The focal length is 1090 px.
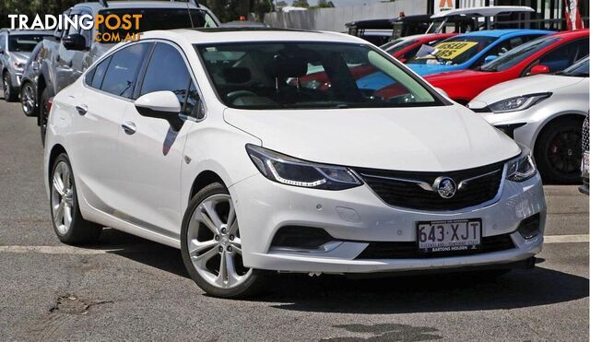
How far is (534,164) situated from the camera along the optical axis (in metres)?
6.27

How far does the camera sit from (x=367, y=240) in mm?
5562

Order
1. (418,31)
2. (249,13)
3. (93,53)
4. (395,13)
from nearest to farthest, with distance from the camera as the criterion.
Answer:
(93,53) → (418,31) → (395,13) → (249,13)

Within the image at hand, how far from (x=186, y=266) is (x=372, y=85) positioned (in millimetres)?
1701

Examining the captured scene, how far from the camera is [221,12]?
183 feet

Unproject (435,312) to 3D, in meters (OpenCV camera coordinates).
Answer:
(0.75, 0.75, 5.81)

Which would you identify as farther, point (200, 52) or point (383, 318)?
point (200, 52)

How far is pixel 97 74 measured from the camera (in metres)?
7.91

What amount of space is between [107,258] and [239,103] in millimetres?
1657

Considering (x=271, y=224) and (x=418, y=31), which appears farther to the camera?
(x=418, y=31)

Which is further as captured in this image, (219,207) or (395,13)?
(395,13)

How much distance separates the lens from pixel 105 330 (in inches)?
214

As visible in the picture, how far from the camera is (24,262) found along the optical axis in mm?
7121

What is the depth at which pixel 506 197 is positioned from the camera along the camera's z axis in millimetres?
5820

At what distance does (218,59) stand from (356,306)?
183cm

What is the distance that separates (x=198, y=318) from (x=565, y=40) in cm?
884

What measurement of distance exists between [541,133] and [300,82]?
16.8 feet

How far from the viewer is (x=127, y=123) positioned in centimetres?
697

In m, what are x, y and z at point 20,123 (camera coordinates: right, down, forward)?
(-4.70, -0.81, 18.70)

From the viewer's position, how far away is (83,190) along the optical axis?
7543mm

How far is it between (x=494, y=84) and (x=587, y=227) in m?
4.72

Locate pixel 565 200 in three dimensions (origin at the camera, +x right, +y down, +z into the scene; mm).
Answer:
(2518, 275, 10148)

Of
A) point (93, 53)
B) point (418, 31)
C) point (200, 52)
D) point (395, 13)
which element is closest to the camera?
point (200, 52)
